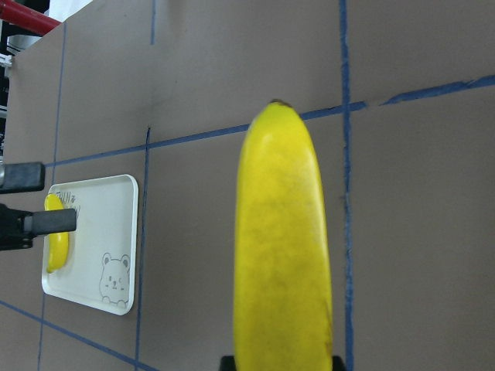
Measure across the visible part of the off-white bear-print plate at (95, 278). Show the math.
Actual size ≈ 26.9 cm
Edges: (87, 305), (92, 179)
Apparent size = √((92 − 87)² + (305 − 179)²) = 126 px
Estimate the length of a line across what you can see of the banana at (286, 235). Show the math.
Actual size ≈ 3.2 cm
Edges: (235, 235), (326, 235)
Apparent size = 326 − 235 = 91 px
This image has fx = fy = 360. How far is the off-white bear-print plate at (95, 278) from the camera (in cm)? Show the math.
Depth = focal length × actual size / apparent size = 360 × 26.9 / 126 = 76.9 cm
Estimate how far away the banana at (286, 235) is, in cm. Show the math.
Depth = focal length × actual size / apparent size = 360 × 3.2 / 91 = 12.7 cm
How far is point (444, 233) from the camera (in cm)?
36.0
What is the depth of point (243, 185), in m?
0.132
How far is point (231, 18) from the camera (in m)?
0.578
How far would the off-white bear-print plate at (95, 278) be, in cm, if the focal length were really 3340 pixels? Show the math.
Depth = focal length × actual size / apparent size = 3340 × 26.9 / 126 = 713.1 cm
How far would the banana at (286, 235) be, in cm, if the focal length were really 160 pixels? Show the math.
Depth = focal length × actual size / apparent size = 160 × 3.2 / 91 = 5.6 cm
